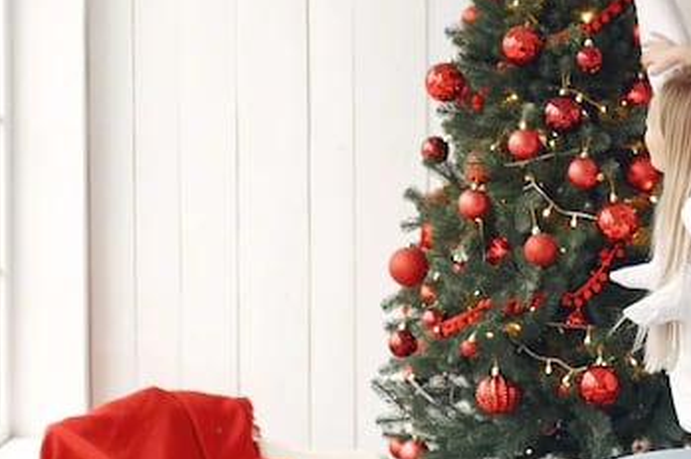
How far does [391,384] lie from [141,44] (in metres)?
1.19

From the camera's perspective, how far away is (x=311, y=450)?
3381 mm

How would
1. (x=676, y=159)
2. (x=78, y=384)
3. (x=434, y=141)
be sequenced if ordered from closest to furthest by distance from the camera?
(x=676, y=159) < (x=434, y=141) < (x=78, y=384)

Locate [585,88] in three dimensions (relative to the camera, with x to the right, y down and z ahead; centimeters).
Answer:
(51, -30, 291)

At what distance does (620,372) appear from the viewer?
288 centimetres

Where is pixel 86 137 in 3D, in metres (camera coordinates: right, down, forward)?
(-0.67, -0.24, 3.62)

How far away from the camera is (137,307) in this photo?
3.68 m

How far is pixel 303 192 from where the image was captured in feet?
12.0

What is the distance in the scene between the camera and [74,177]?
360 centimetres

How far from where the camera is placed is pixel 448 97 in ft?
9.78

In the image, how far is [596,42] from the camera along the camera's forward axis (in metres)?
2.92

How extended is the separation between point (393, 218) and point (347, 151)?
212 mm

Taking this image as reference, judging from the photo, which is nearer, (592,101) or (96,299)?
(592,101)

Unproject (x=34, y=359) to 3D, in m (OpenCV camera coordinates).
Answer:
(-0.80, 0.33, 3.62)

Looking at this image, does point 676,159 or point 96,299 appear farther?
point 96,299

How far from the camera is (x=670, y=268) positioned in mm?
2615

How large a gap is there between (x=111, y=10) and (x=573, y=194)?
56.0 inches

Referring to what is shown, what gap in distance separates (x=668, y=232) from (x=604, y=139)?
12.5 inches

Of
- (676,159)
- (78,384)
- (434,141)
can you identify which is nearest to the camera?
(676,159)

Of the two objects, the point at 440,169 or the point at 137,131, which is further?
the point at 137,131

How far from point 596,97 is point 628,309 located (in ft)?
1.83

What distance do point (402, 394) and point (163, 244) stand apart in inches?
36.0

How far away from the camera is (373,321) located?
11.9ft
